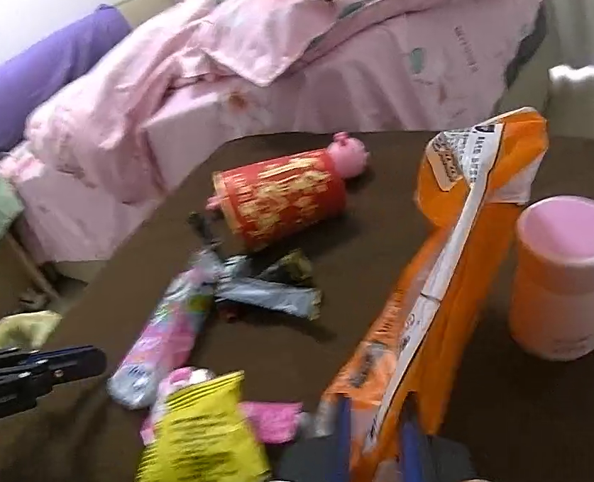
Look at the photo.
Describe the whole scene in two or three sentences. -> A dark brown surface holds several small items, including an orange plastic package, a pink cup, a red cylinder with gold decoration and some colourful wrappers. Behind it is a bed with pink patterned bedding and something purple at the upper left. Dark gripper parts show at the bottom and left edges.
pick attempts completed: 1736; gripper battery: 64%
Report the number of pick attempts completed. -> 1736 pick attempts have been completed.
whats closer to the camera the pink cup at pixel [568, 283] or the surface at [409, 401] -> the surface at [409, 401]
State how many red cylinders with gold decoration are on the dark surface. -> Just one.
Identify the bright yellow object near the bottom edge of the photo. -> It is a small yellow packet with dark printing on it.
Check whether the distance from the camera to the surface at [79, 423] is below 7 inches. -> no
